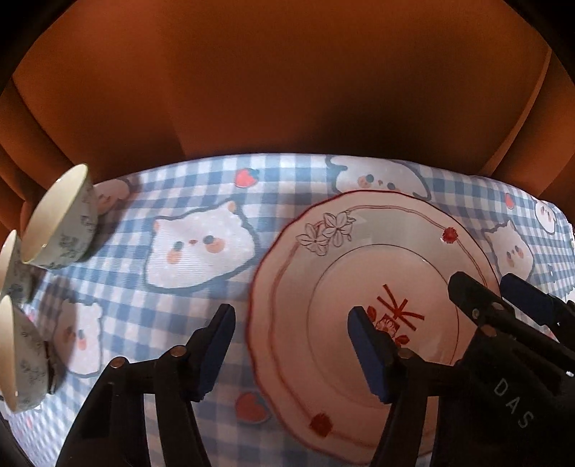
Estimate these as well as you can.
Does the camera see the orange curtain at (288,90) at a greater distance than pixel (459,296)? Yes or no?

Yes

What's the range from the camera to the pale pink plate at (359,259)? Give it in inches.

6 inches or so.

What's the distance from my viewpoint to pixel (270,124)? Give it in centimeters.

About 19 centimeters from the camera.

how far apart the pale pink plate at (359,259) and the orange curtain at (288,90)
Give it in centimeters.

Around 15 centimeters, point to point.

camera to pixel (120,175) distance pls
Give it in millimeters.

Its depth is about 233 millimeters.

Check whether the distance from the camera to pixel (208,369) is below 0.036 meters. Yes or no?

No

